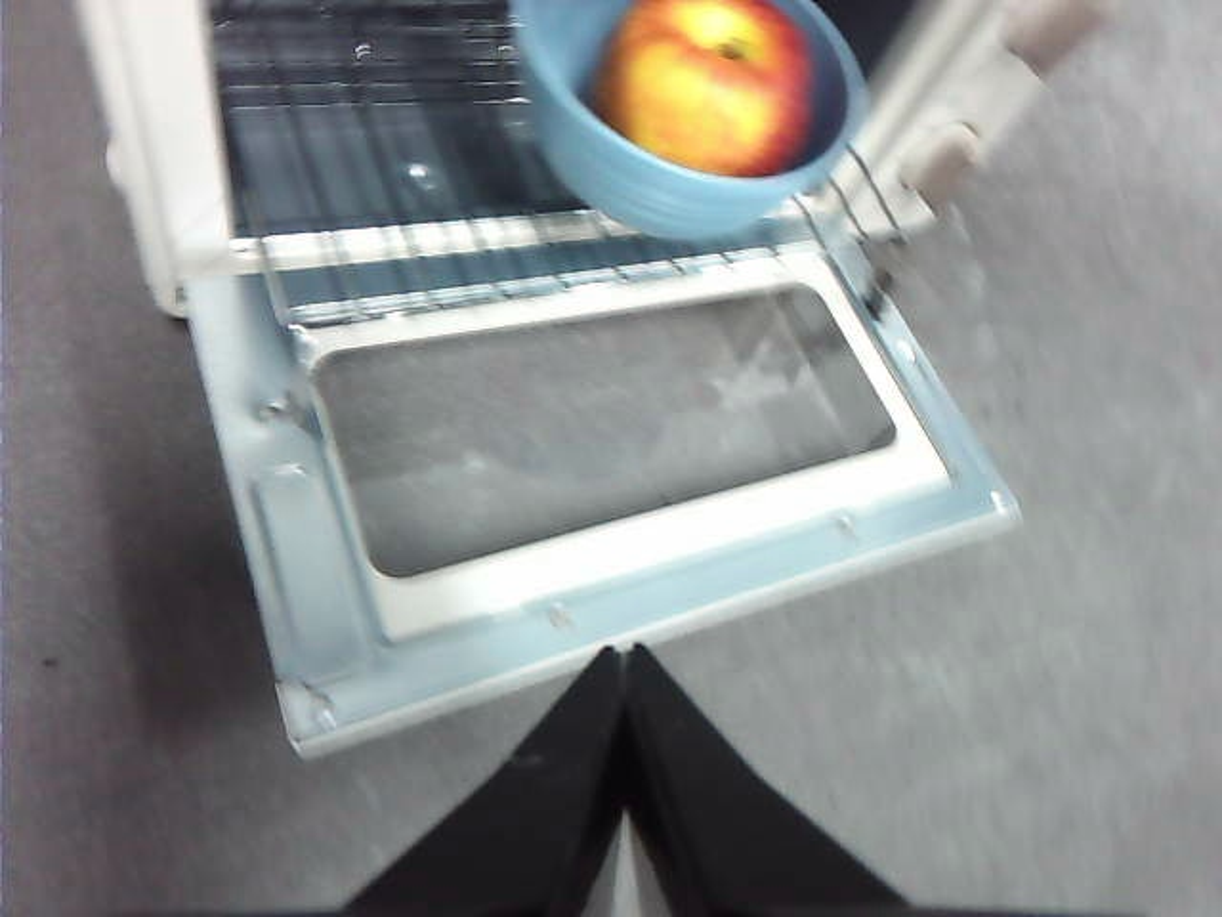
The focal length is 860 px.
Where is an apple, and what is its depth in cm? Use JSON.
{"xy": [701, 81], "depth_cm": 27.3}
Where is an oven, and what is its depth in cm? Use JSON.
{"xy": [527, 434], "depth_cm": 36.4}
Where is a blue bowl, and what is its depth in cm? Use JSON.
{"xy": [663, 199], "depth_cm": 27.8}
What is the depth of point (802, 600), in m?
0.36
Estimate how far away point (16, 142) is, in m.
0.36
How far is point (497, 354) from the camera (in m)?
0.38
